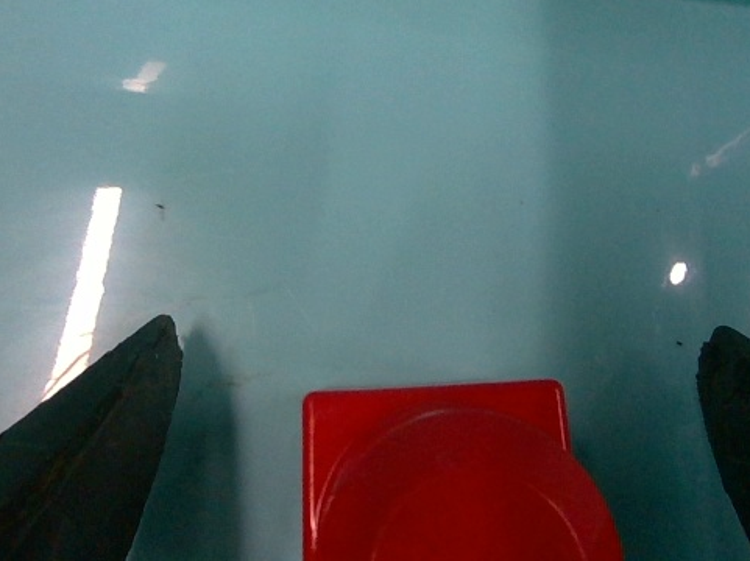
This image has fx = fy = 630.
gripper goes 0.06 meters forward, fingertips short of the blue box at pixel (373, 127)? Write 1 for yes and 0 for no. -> 0
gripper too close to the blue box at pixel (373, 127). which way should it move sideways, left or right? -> right
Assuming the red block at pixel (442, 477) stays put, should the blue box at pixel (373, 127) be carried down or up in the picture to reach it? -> down
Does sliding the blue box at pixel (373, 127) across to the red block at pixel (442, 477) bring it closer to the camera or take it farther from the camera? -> closer
